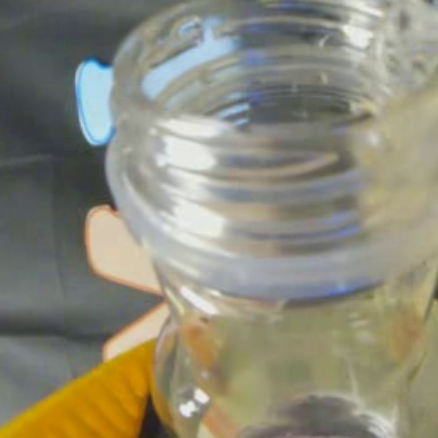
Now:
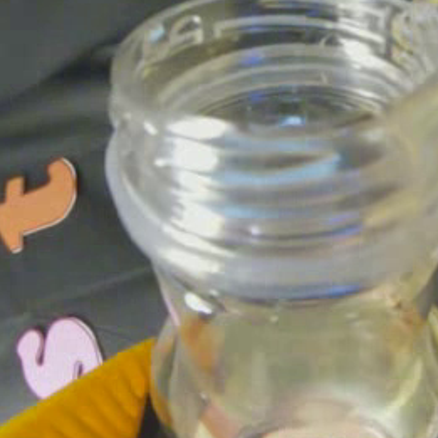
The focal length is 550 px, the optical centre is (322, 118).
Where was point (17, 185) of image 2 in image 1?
out of view
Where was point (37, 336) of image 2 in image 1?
out of view
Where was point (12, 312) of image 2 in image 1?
out of view
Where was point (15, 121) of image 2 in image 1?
out of view
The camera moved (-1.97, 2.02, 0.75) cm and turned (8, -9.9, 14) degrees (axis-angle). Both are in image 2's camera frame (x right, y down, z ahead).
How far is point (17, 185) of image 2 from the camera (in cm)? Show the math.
In image 1: out of view, so can't triangulate
Estimated depth ~ 112.2 cm
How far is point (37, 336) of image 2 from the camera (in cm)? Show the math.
In image 1: out of view, so can't triangulate
Estimated depth ~ 90.2 cm
